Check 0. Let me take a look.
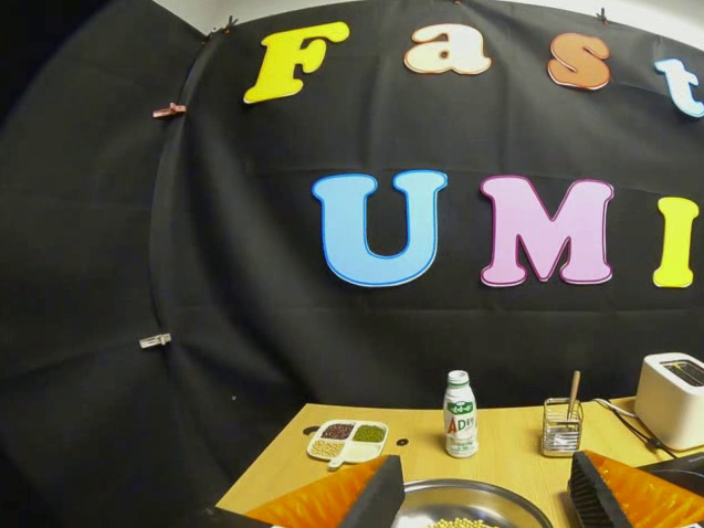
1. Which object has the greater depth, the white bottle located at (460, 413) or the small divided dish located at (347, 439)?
the small divided dish
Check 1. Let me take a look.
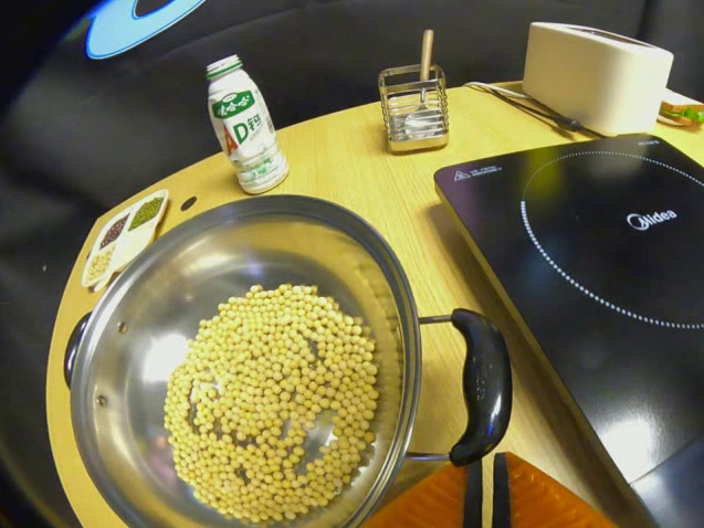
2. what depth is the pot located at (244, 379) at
241 mm
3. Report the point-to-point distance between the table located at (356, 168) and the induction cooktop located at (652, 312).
355 mm
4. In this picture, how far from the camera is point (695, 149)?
283 mm
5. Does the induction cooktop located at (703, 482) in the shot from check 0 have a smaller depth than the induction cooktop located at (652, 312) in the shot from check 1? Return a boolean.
false
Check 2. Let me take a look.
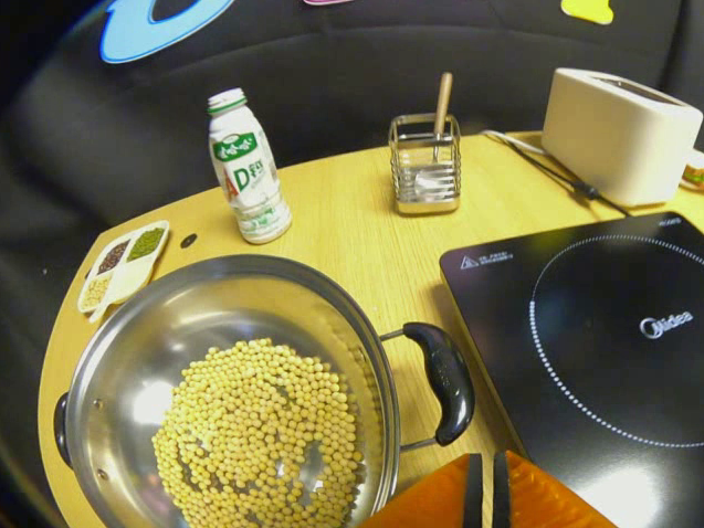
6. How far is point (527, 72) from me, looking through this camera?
556 mm
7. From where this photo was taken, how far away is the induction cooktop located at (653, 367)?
139 mm
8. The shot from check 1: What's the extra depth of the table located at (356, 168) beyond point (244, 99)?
69 mm
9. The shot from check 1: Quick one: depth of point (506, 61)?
539 mm
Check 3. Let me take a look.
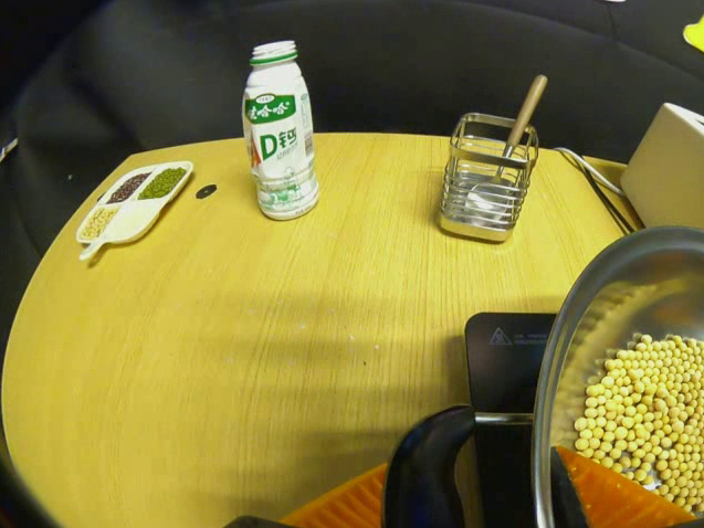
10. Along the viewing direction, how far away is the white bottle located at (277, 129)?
288 mm
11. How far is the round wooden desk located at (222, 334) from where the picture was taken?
272 mm
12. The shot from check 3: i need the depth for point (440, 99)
509 mm
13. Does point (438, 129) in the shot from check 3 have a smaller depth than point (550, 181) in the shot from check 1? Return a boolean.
false
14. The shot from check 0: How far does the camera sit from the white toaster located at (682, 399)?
355 mm
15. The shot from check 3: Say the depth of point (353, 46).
469 mm
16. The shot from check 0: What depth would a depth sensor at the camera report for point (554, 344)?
766 mm
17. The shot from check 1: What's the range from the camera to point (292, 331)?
253 mm
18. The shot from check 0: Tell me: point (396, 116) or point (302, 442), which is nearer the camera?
point (302, 442)
